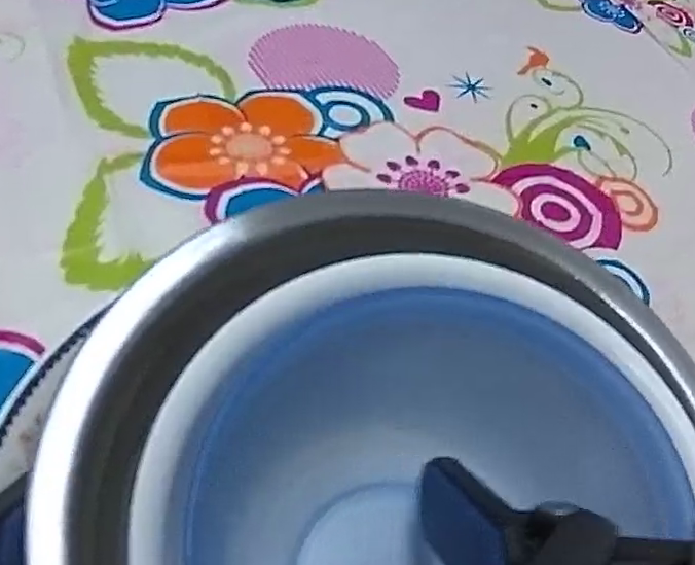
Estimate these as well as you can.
the white bowl at (x=173, y=455) observed depth:
115 millimeters
farther from lens, the spot at pixel (x=428, y=79) or the blue bowl at (x=404, y=403):
the spot at pixel (x=428, y=79)
the steel bowl at (x=85, y=383) distance from lens:
115 millimeters
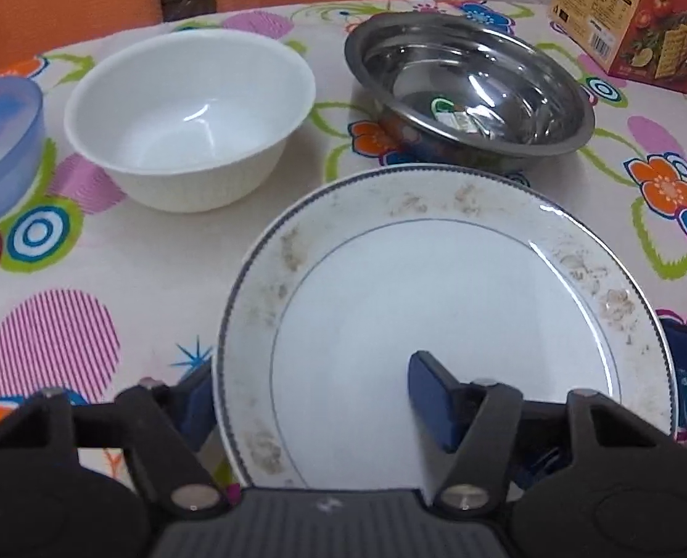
the steel bowl at (x=467, y=89) observed depth:
260 millimeters
farther from lens, the spot at pixel (x=73, y=174) or the plate at (x=443, y=311):
the spot at pixel (x=73, y=174)
the desk at (x=85, y=274) distance from lens:
179 millimeters
